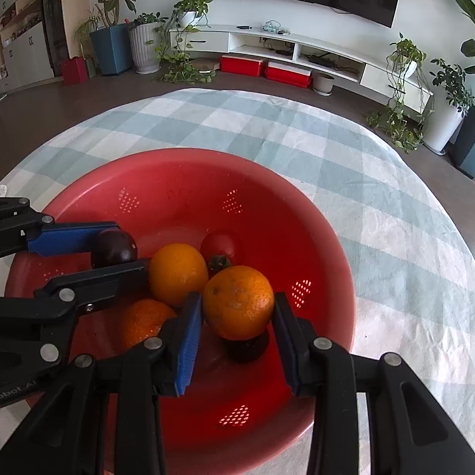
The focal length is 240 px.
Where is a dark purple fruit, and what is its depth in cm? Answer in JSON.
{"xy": [115, 247], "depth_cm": 11.5}
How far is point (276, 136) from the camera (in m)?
0.281
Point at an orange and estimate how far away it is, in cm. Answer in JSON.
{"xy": [238, 302], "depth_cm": 10.5}
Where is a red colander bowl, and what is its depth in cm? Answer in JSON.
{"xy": [165, 198], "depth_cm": 17.6}
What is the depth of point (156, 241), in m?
0.181
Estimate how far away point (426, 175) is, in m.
1.119
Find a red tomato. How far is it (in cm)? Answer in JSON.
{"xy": [221, 244], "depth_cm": 15.3}
